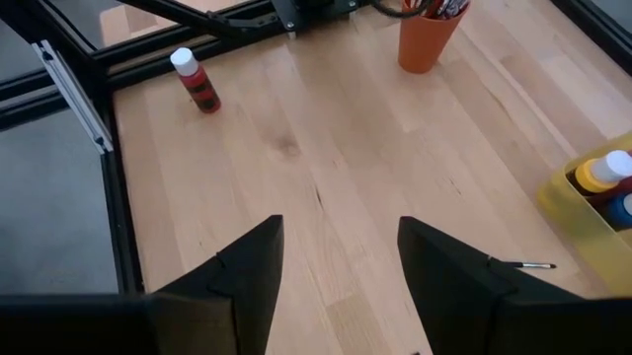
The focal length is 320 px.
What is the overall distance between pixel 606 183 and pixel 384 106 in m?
0.260

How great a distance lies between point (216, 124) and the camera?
46.3cm

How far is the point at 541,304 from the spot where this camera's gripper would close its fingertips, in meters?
0.064

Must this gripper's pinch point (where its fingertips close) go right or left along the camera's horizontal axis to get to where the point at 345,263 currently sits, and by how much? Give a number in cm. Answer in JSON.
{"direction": "right", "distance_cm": 2.5}

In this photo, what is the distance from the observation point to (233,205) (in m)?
0.412

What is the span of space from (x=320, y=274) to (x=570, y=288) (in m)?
0.276

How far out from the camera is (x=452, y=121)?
17.42 inches

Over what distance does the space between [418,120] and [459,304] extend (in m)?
0.406

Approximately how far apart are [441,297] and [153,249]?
39.8 centimetres

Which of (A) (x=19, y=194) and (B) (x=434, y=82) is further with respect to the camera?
(A) (x=19, y=194)

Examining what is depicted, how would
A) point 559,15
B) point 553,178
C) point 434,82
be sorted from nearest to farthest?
point 553,178, point 434,82, point 559,15

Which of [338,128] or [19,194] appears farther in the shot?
[19,194]

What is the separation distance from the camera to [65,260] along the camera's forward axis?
1.078 metres

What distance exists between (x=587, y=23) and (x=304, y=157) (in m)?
0.479

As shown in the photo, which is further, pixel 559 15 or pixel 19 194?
pixel 19 194

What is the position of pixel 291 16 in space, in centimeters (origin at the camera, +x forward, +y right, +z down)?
(50.3, -3.6, -25.1)

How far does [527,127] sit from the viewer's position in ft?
1.418

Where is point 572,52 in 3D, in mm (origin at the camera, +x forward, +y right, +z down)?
(476, 387, -184)

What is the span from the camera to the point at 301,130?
450 millimetres

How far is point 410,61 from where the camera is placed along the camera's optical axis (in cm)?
46.3

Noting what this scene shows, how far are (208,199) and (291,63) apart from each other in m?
0.244

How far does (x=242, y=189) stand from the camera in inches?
16.54

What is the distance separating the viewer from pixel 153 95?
19.33 inches

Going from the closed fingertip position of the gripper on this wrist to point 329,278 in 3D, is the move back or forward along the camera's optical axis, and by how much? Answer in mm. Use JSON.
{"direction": "forward", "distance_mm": 261}

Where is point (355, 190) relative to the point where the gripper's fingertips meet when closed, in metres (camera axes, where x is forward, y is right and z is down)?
(0.301, 0.042, 0.001)

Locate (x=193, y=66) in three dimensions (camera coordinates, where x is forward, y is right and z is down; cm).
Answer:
(39.4, -15.0, -13.5)

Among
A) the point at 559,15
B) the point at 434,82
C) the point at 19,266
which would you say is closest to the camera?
the point at 434,82
